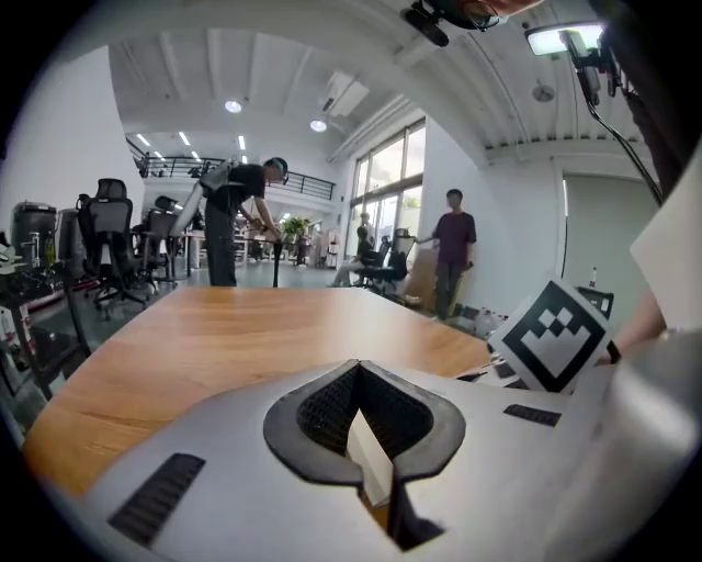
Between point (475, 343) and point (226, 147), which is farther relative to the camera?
point (226, 147)

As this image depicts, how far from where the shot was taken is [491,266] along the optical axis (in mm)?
1984

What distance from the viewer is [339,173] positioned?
6.172m

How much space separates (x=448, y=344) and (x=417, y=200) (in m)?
3.802

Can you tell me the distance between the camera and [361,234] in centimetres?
312.5

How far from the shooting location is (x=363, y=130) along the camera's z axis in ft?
13.428

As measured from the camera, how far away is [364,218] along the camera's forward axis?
3.455m

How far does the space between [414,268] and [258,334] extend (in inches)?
116.45

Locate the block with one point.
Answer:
[368, 451]

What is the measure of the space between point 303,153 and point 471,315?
726.8 cm

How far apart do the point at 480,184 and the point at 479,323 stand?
209.8cm

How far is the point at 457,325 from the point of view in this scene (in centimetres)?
224.5

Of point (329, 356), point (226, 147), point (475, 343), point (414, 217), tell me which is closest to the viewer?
point (329, 356)

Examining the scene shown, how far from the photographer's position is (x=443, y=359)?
36.2 cm

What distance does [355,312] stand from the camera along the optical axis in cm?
63.7

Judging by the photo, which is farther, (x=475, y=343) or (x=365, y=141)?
(x=365, y=141)

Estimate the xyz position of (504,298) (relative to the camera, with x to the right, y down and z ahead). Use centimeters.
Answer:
(201.8, 24.7, 181.8)

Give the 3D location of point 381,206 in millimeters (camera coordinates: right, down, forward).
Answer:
(724, -2113, 4535)
